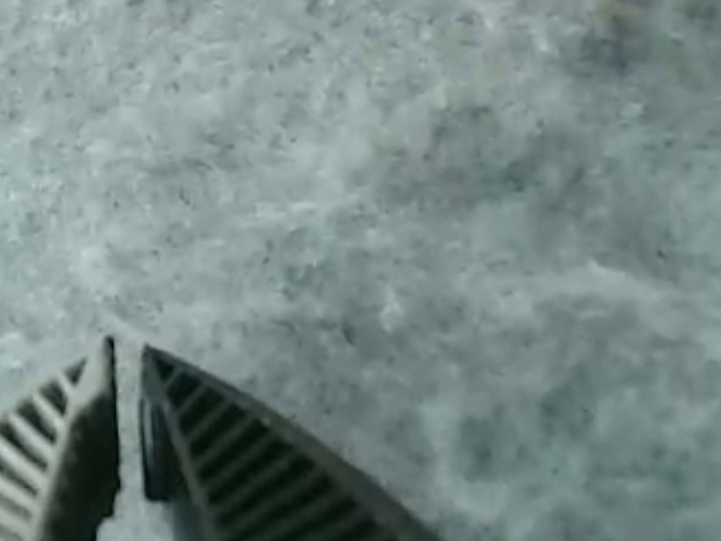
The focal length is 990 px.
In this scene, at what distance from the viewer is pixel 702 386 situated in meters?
0.17

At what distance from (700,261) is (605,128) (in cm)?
2.9

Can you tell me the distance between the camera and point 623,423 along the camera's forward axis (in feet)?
0.55

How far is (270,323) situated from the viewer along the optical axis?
7.06 inches

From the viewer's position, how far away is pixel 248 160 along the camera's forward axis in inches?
7.55

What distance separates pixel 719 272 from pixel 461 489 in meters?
0.06

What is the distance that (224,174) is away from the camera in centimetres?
19.1

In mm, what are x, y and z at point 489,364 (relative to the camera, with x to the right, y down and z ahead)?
(21, 16, 174)

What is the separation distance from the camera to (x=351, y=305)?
179 millimetres

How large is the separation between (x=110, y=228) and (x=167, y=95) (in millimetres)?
31

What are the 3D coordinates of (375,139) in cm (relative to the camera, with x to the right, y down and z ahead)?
(0.3, -2.5, 19.2)

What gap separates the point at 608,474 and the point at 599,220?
44 mm

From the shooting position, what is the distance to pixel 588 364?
17.3 centimetres

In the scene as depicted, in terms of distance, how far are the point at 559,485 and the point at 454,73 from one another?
7.9cm

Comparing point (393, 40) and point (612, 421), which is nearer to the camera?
point (612, 421)

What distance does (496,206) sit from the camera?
18.4 cm

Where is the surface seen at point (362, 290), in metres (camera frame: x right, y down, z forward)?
(0.000, 0.004, 0.180)

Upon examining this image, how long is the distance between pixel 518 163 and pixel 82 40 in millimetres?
96

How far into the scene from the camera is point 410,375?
0.571 feet

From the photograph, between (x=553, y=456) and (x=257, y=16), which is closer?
(x=553, y=456)

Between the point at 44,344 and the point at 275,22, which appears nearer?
the point at 44,344
